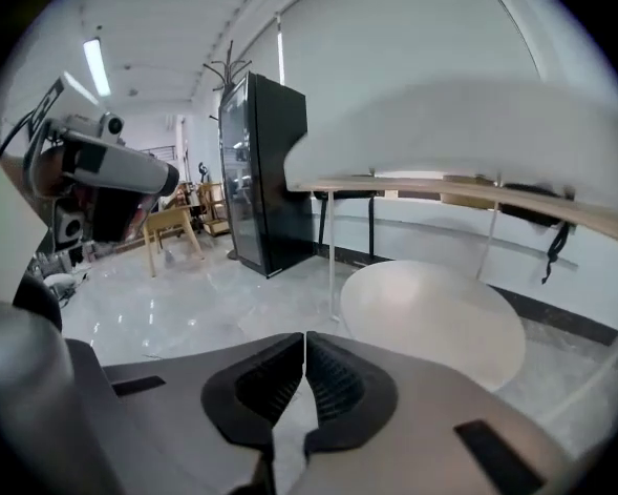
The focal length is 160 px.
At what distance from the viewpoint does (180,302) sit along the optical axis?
64.8 cm

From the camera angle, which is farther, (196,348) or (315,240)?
(315,240)

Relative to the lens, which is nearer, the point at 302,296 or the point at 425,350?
the point at 425,350

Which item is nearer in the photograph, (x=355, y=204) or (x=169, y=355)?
(x=169, y=355)

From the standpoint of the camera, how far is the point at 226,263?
1.104 m

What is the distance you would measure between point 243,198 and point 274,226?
226mm

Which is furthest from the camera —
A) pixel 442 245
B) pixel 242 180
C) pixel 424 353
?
pixel 242 180

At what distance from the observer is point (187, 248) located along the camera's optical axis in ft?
5.128

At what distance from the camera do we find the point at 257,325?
53.0cm

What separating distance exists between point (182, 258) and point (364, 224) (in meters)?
1.591

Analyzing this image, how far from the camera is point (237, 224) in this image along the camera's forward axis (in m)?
0.929

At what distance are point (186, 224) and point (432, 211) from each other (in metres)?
1.584

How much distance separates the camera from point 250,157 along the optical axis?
662 millimetres

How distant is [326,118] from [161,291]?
1585mm

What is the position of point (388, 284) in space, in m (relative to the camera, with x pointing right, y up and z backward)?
(0.210, -0.096, -0.389)

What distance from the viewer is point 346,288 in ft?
1.264

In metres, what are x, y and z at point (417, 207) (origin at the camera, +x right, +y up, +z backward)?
(0.453, 0.169, -0.590)

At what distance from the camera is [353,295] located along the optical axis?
356 millimetres

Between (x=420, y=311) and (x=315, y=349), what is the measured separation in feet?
1.016

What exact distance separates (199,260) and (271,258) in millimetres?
805

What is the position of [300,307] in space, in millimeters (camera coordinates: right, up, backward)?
(-33, -244, -622)

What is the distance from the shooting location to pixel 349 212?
2.742 ft

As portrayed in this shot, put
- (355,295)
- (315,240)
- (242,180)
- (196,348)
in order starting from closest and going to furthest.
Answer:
(355,295), (196,348), (242,180), (315,240)
